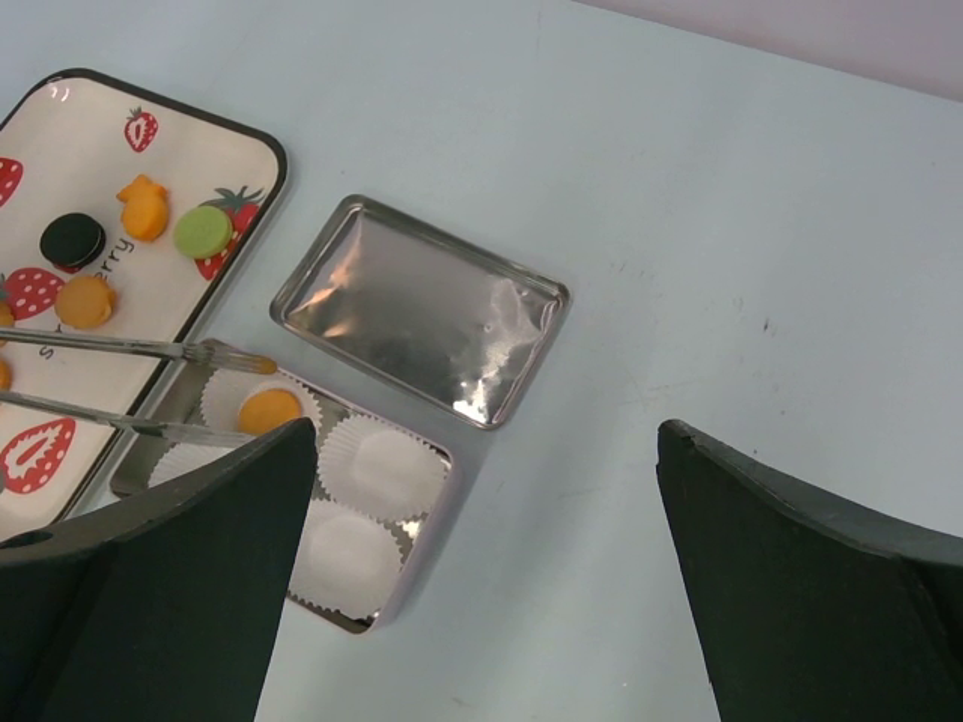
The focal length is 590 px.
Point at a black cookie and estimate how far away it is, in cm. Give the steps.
Position in the image: (71, 241)
Edges: (54, 265), (90, 217)
Apparent span = sqrt((90 - 54)^2 + (265 - 217)^2) = 60 px
Real span ≈ 4.6 cm
Distance from the camera = focal length * real span / apparent span = 590 * 4.6 / 60 = 45.2 cm
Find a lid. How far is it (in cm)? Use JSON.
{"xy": [422, 309], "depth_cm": 42.5}
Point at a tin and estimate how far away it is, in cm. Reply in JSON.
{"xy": [428, 519], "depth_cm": 35.1}
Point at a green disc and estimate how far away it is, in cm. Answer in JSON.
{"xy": [205, 229], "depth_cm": 45.3}
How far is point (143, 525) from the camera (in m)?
0.081
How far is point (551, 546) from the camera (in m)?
0.367
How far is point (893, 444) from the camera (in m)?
0.370
